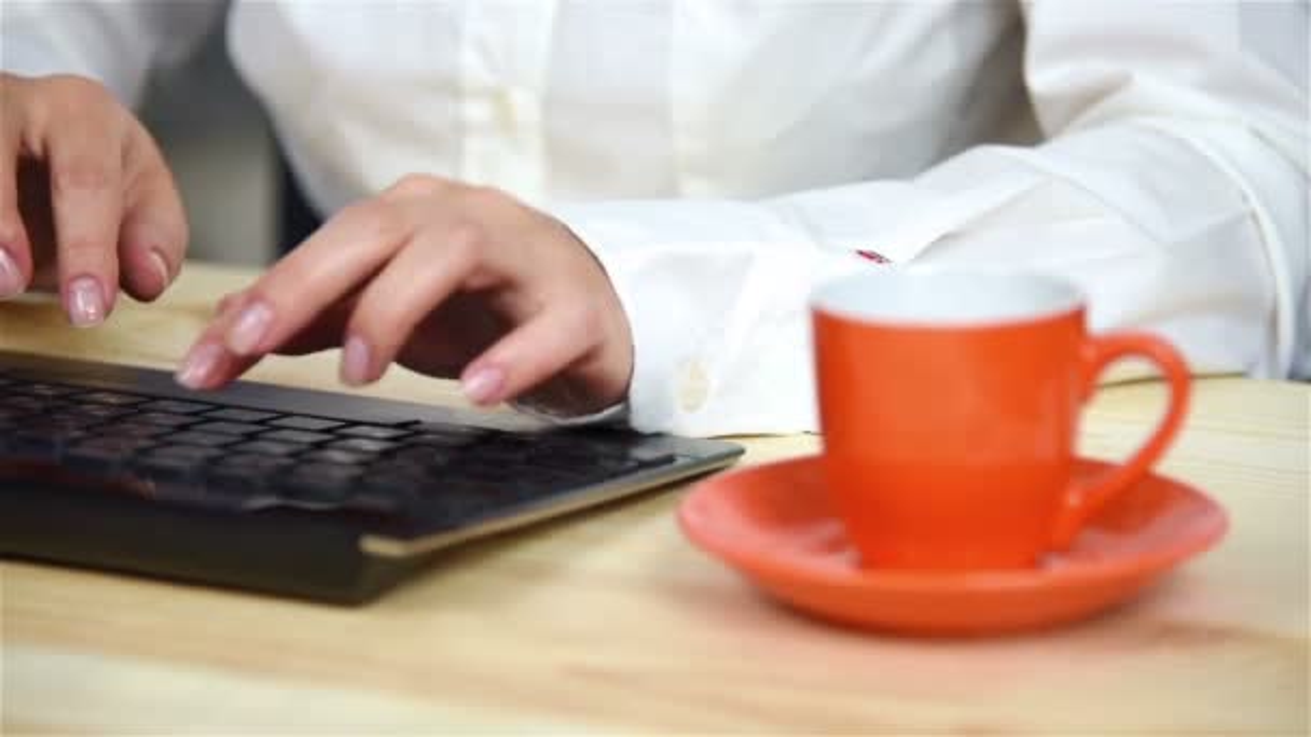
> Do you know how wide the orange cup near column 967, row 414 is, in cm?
7.7 centimeters
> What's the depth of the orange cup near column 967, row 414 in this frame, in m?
0.738 meters
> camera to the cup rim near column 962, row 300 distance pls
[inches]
30.5 inches
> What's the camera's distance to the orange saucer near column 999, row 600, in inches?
28.9 inches
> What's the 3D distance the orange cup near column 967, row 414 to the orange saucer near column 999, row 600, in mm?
47 millimeters
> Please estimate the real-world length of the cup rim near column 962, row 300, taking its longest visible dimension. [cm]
7.3 centimeters
